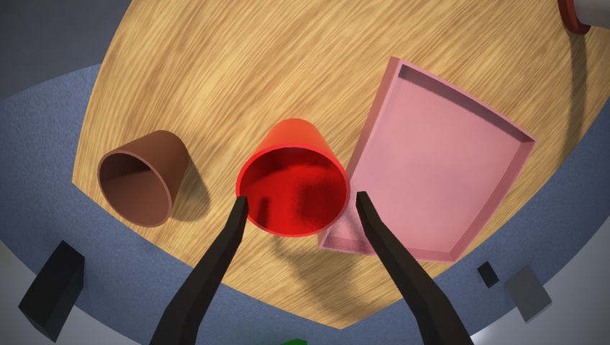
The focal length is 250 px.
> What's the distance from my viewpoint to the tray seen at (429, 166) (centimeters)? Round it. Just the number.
27
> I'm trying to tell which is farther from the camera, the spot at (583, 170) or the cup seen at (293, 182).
spot at (583, 170)
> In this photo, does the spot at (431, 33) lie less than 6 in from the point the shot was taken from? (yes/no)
No.
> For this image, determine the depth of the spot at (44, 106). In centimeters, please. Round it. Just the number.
90
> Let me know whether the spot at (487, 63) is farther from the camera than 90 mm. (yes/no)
Yes.
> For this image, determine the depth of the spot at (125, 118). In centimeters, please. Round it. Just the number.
24
